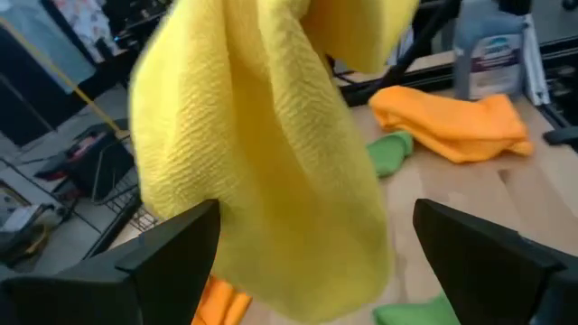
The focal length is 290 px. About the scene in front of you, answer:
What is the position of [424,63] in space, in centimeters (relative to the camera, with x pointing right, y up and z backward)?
(31.0, 23.7, -67.5)

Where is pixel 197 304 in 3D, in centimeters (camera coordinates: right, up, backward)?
(-2.8, -4.2, -8.8)

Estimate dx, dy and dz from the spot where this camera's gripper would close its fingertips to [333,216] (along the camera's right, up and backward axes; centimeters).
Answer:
(0.7, -0.1, -0.7)

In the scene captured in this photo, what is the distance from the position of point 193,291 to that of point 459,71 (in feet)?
1.827

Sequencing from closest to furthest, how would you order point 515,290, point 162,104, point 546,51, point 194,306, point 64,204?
point 515,290
point 194,306
point 162,104
point 546,51
point 64,204

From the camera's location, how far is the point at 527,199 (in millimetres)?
350

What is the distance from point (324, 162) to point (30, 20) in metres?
5.706

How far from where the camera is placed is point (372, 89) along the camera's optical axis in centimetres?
64.1

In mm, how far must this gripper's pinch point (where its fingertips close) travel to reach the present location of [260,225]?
24

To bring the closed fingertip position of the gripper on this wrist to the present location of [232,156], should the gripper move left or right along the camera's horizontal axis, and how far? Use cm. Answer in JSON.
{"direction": "left", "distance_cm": 3.1}

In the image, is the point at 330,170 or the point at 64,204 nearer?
the point at 330,170

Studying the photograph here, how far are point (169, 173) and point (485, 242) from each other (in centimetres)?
10.0

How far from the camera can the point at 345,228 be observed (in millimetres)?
119

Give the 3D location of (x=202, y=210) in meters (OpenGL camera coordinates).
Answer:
(-0.028, -0.014, -0.093)

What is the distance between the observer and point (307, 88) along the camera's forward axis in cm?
9.2

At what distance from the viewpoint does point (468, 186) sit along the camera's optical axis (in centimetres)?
39.4

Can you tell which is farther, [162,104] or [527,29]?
[527,29]

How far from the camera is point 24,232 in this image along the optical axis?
207.2 cm

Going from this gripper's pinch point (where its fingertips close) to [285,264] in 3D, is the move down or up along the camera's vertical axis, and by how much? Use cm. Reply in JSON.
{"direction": "down", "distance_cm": 2.4}

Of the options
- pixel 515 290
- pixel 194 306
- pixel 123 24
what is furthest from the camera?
pixel 123 24

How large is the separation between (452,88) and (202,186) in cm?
61.7

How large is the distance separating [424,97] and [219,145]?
47.7 cm

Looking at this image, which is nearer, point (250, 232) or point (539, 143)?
point (250, 232)

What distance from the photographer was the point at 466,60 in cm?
47.1

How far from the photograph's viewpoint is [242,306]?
0.352 metres

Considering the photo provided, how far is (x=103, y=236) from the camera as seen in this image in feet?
1.814
